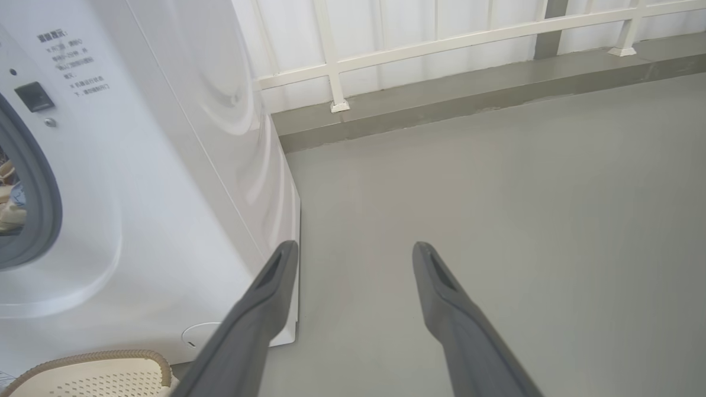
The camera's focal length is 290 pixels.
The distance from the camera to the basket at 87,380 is 40.5 centimeters.
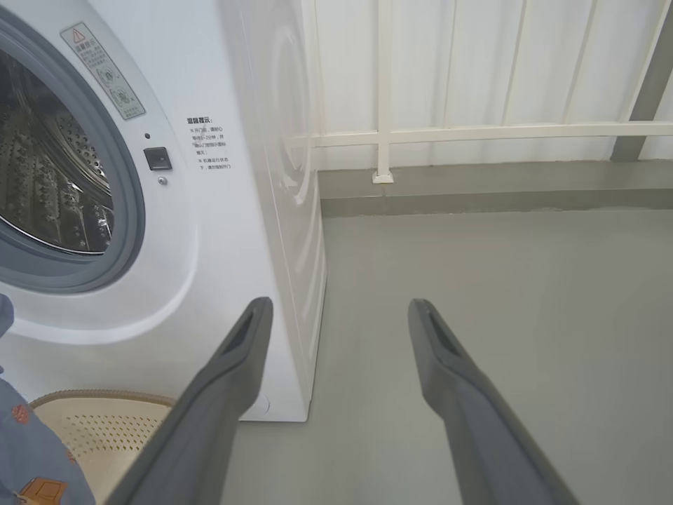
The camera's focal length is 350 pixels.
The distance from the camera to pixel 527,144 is 128.8 centimeters.
